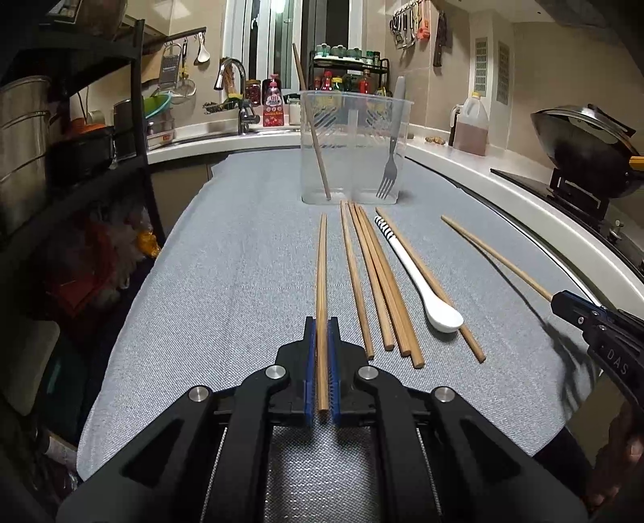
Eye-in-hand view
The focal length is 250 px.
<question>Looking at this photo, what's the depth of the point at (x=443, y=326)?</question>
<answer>Looks like 14.3 centimetres.</answer>
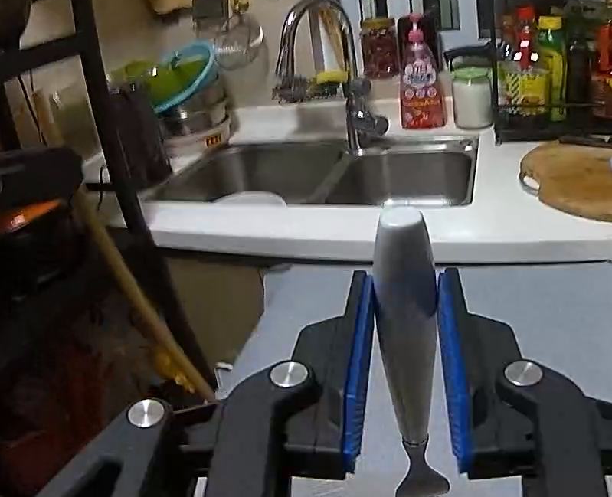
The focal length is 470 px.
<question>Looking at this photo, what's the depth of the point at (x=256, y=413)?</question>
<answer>Looks like 7.7 centimetres.</answer>
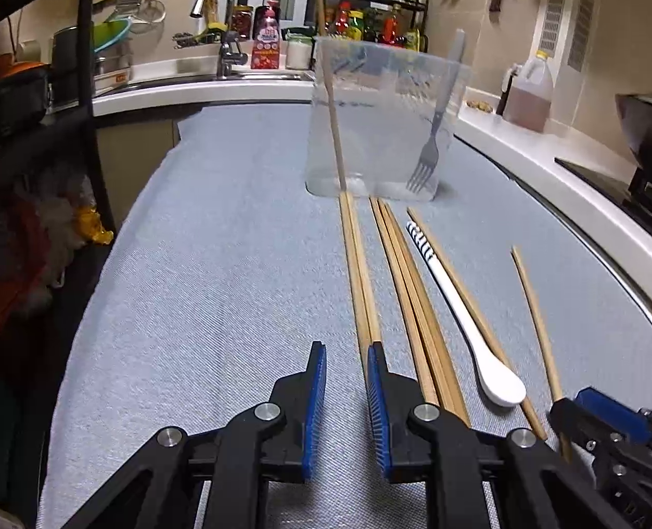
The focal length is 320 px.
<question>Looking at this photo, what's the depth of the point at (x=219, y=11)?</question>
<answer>Looks like 91.1 centimetres.</answer>
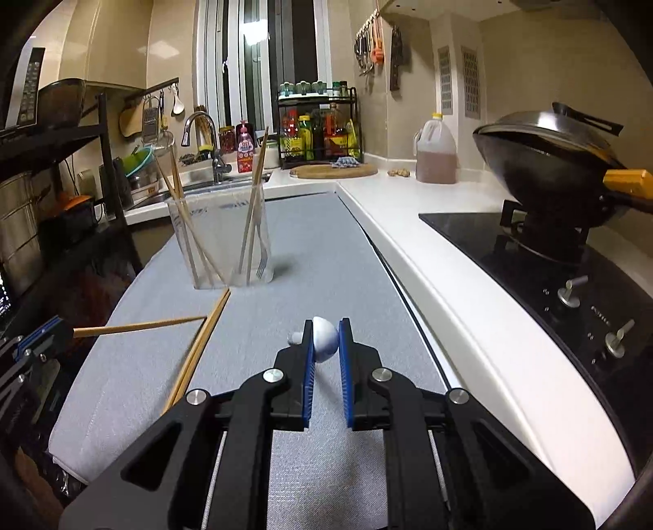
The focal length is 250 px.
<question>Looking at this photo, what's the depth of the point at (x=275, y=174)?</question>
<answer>Looks like 103.0 centimetres.</answer>
